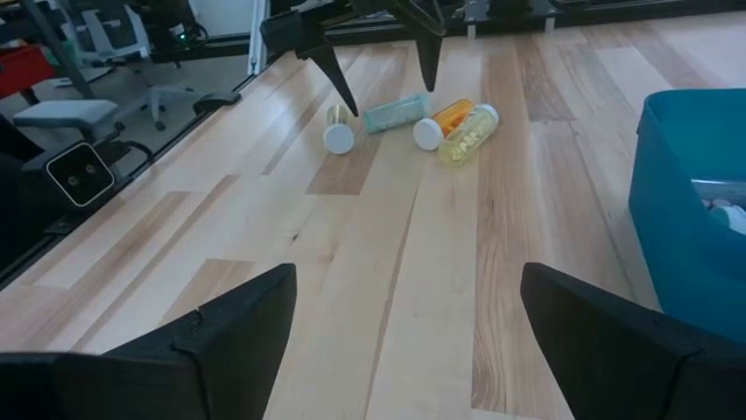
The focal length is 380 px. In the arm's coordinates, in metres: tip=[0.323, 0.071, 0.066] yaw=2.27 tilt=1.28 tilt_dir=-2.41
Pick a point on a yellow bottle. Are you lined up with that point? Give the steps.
Yellow bottle: at (470, 134)
Going straight down, the gripper lands at: (419, 414)
Gap right in the picture ≈ 0.062 m
Gap up in the picture ≈ 0.210 m
Picture right, in the arm's axes = (cos(yaw), sin(yaw)) = (cos(2.27), sin(2.27)) = (-0.644, 0.765)
Picture up, in the arm's axes = (-sin(yaw), cos(yaw)) = (-0.765, -0.644)
Move = gap right * picture right + gap up * picture up = 0.062 * (-0.644, 0.765) + 0.210 * (-0.765, -0.644) = (-0.201, -0.088) m
Goal = tip + move = (0.323, 0.071) + (-0.201, -0.088) = (0.122, -0.017) m
Distance to move = sqrt((-0.201)^2 + (-0.088)^2) = 0.219 m
Lined up (within 0.02 m)? 0.219 >= 0.02, so no
